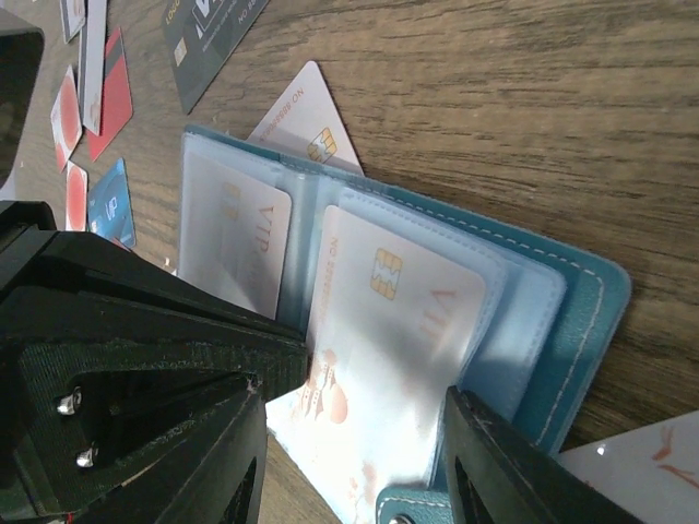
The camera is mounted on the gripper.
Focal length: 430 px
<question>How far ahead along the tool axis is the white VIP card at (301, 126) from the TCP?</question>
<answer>Close to 7.1 cm.</answer>
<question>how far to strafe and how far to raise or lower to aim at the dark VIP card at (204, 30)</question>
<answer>Move 6.3 cm to the left and 8.5 cm up.</answer>
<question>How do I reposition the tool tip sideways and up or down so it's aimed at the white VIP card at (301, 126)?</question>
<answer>1.7 cm to the left and 5.3 cm up to line up with the white VIP card at (301, 126).</answer>
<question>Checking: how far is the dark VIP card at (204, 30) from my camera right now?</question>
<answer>It's 17.6 cm away.</answer>
